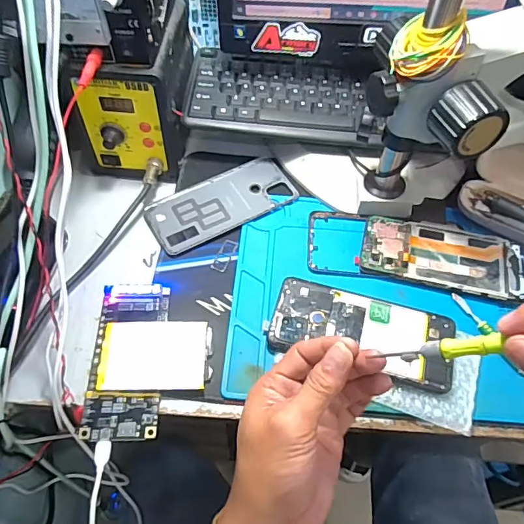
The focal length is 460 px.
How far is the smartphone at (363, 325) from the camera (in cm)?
42.3
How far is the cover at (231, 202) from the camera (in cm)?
51.3
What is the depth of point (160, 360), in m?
0.41
